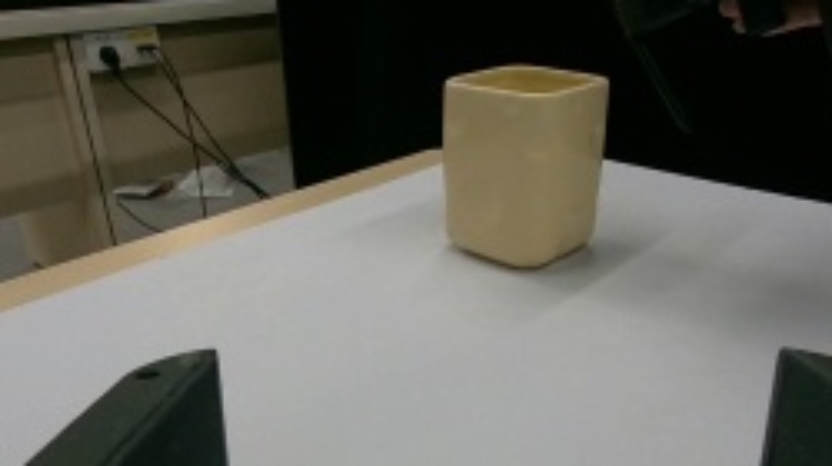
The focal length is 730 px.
Would the cup at pixel (x=524, y=168) make it through a 21 cm-wide passage?
Answer: Yes
Along the viewing direction, how far away is the cup at pixel (x=524, y=168)? Round it. Tell me briefly.
Answer: Estimated at 44 cm.
